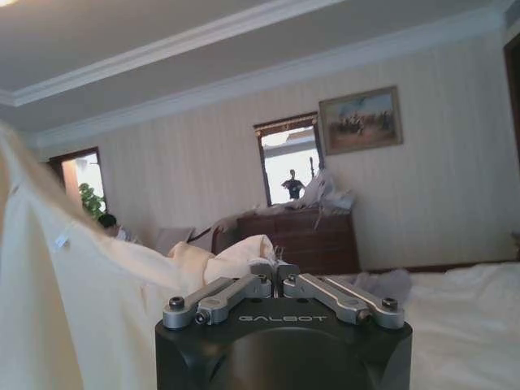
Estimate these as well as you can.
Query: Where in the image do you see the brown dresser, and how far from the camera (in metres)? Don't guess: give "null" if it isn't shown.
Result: (x=301, y=239), 3.2 m
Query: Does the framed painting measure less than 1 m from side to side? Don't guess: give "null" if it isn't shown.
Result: yep
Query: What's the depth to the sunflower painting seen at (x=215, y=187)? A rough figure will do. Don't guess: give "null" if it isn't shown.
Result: null
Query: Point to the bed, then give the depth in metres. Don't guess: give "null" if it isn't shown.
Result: (x=463, y=326), 1.0 m
